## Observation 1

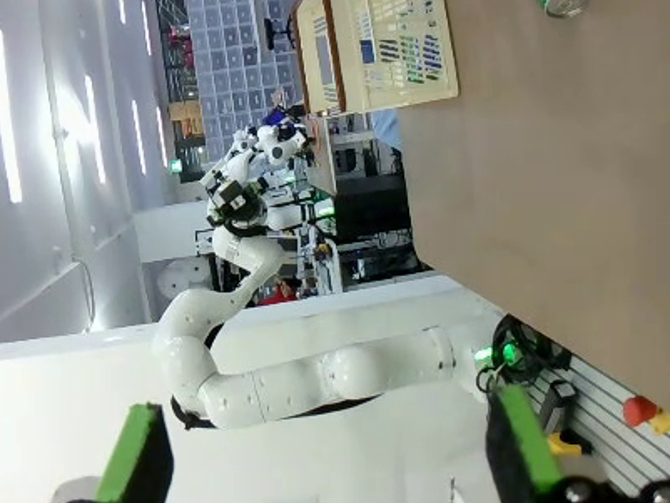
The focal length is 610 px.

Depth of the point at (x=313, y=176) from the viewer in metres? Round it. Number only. 3.7
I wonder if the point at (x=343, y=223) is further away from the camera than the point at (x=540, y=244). Yes
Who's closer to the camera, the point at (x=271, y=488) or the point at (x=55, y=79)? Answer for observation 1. point at (x=271, y=488)
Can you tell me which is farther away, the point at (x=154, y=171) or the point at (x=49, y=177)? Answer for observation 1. point at (x=154, y=171)
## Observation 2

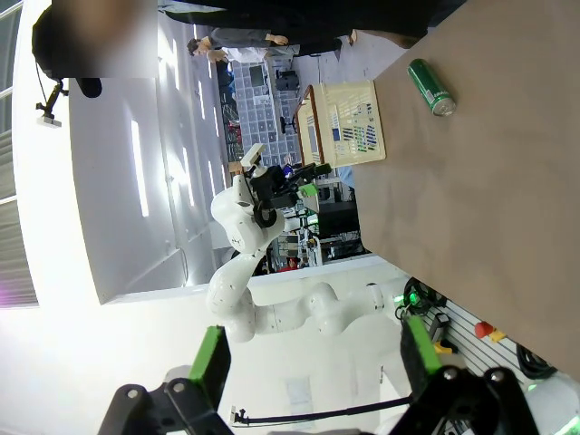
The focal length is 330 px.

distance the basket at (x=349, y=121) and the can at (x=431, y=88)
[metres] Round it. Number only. 0.4
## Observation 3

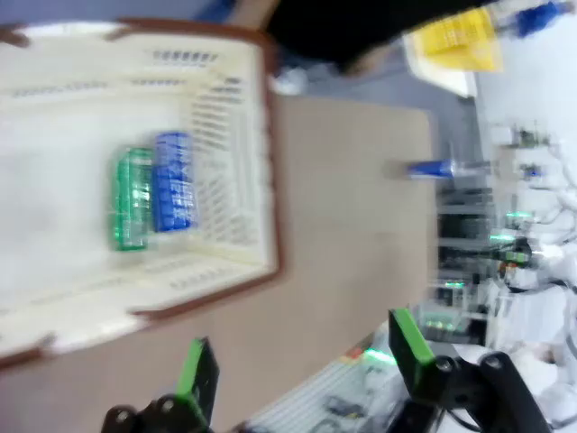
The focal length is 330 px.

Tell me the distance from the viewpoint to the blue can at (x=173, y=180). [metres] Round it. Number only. 0.4
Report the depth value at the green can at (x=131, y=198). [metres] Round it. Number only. 0.4
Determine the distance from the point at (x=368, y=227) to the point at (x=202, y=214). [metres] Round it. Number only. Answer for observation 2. 4.7
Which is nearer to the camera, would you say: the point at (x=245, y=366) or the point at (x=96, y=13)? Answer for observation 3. point at (x=245, y=366)
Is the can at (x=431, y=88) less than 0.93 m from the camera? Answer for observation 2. Yes
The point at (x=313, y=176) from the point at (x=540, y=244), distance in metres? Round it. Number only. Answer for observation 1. 3.0
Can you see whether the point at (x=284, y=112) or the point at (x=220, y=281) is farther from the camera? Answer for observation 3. point at (x=284, y=112)
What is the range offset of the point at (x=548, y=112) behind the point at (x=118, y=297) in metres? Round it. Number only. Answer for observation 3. 2.1
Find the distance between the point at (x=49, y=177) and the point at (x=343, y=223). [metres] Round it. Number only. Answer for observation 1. 2.0
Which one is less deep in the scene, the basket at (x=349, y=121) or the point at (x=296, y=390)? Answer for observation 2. basket at (x=349, y=121)
